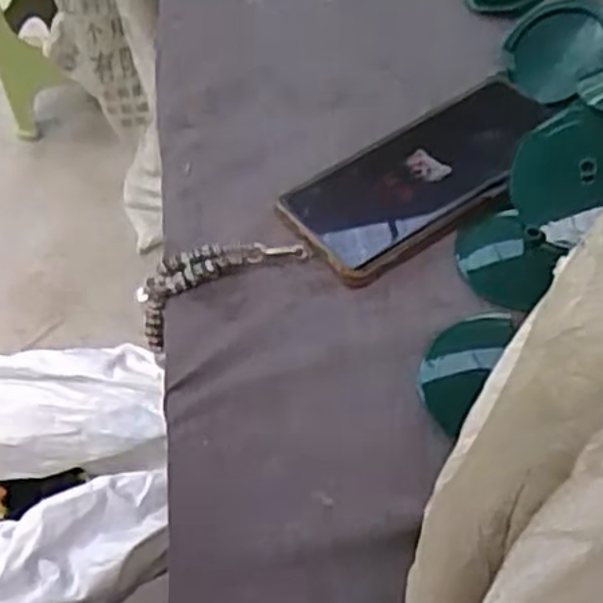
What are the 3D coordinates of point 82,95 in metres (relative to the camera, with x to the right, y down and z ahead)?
(-0.415, -0.391, 1.651)

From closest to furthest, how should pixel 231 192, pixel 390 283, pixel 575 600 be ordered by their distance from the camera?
pixel 575 600
pixel 390 283
pixel 231 192

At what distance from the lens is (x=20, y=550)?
1.614 ft

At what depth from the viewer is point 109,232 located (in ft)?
4.940

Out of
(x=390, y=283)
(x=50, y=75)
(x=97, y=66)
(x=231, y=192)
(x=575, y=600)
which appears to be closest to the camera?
(x=575, y=600)

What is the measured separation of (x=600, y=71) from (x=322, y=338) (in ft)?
0.744

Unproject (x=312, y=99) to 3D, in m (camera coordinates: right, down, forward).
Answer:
(0.008, -0.121, 0.508)

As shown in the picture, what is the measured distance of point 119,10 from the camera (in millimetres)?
1329

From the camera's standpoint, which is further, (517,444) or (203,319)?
(203,319)

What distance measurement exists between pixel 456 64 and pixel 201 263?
207 mm

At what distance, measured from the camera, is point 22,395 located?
0.652 m

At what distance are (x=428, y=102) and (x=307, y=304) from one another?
0.512 feet

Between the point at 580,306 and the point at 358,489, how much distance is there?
0.412 feet

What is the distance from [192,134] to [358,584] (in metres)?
0.297

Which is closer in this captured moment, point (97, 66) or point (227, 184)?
point (227, 184)

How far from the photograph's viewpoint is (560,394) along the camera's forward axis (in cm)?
31.1

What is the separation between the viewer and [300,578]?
32.2cm

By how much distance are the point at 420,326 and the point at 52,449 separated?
398 millimetres

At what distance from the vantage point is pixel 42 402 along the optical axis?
2.131 feet

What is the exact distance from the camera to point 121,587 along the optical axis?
48.1cm

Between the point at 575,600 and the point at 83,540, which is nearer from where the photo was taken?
the point at 575,600

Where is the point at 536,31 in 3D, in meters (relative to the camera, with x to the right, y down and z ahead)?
(0.143, -0.163, 0.500)

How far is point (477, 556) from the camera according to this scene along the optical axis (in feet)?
1.020
